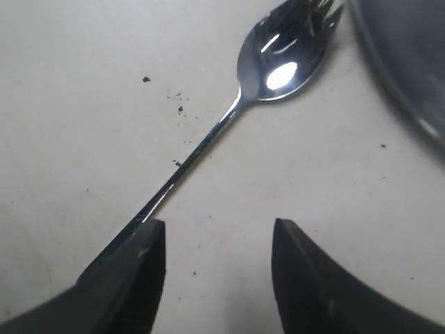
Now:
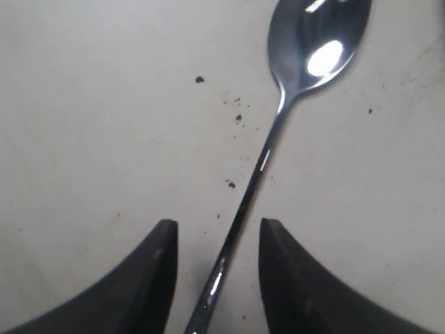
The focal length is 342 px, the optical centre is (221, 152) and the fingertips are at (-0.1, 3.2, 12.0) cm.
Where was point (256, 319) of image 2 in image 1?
[210, 278]
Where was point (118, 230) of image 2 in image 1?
[88, 203]
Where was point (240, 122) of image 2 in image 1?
[182, 113]
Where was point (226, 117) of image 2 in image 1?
[168, 108]
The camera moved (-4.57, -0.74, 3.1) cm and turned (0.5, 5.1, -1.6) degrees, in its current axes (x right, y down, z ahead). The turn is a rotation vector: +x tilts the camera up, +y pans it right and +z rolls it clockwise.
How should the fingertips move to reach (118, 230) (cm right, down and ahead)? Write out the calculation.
Same point in image 1: (88, 203)
Lens distortion: small
Without the rotation = (88, 203) rotated by (-0.5, -5.1, 1.6) degrees = (50, 204)
Disparity in x = 50 - 118 = -68 px
Pixels from centre = 50 - 221 = -171 px
Depth = (focal length * move right - pixels from centre * move ahead) / disparity = (342 * (-4.57) - (-171) * 3.1) / (-68) = (-1562.94 - (-530.1)) / (-68) = -1032.84 / (-68) = 15.2 cm
Right of the camera = (x - centre x) * depth / focal length = (118 - 221) * 15.2 / 342 = -4.6 cm
Down from the camera = (y - centre y) * depth / focal length = (230 - 152) * 15.2 / 342 = 3.5 cm
Offset = (right, down, depth) - fingertips = (-4.6, 3.5, 15.2) - (-0.1, 3.2, 12.0) = (-4.5, 0.3, 3.2) cm
Between the fingers? no
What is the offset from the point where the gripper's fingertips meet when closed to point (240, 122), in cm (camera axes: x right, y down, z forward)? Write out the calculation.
Same point in image 1: (182, 113)
Lens distortion: small
Without the rotation = (182, 113) rotated by (-0.5, -5.1, 1.6) degrees = (152, 114)
Disparity in x = 152 - 240 = -88 px
Pixels from centre = 152 - 221 = -69 px
Depth = (focal length * move right - pixels from centre * move ahead) / disparity = (342 * (-4.57) - (-69) * 3.1) / (-88) = (-1562.94 - (-213.9)) / (-88) = -1349.04 / (-88) = 15.3 cm
Right of the camera = (x - centre x) * depth / focal length = (240 - 221) * 15.3 / 342 = 0.8 cm
Down from the camera = (y - centre y) * depth / focal length = (122 - 152) * 15.3 / 342 = -1.3 cm
Offset = (right, down, depth) - fingertips = (0.8, -1.3, 15.3) - (-0.1, 3.2, 12.0) = (0.9, -4.5, 3.3) cm
Between the fingers? no
